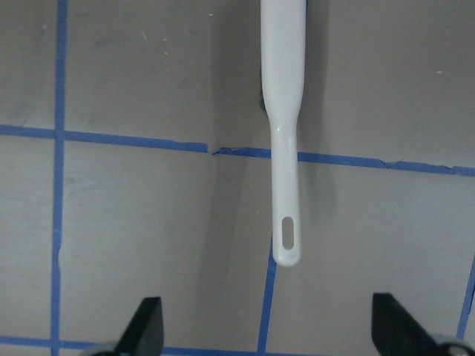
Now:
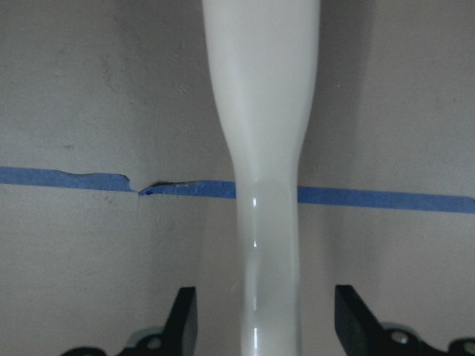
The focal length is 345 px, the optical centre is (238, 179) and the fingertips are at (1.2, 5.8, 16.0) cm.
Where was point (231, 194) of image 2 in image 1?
[259, 155]
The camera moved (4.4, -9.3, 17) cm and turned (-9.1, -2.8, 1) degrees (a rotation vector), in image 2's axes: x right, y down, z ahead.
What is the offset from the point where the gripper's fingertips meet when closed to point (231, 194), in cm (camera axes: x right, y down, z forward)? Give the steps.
Same point in image 1: (259, 155)
Lens distortion: small
With the camera's turn undone = (259, 155) rotated by (9.1, 2.8, -1) degrees = (276, 98)
Shift in y = 98 − 194 = -96 px
Pixels from centre = 98 − 179 = -81 px
Depth = (focal length × move down − pixels from centre × move ahead) ÷ shift = (345 × (-9.3) − (-81) × 17) ÷ (-96) = (-3208.5 − (-1377)) ÷ (-96) = -1831.5 ÷ (-96) = 19.1 cm
Right of the camera = (x − centre x) × depth ÷ focal length = (231 − 238) × 19.1 ÷ 345 = -0.4 cm
Down from the camera = (y − centre y) × depth ÷ focal length = (194 − 179) × 19.1 ÷ 345 = 0.8 cm
Offset = (right, down, depth) − fingertips = (-0.4, 0.8, 19.1) − (1.2, 5.8, 16.0) = (-1.6, -5.0, 3.1) cm
Would closing now pinch that exact spot? no
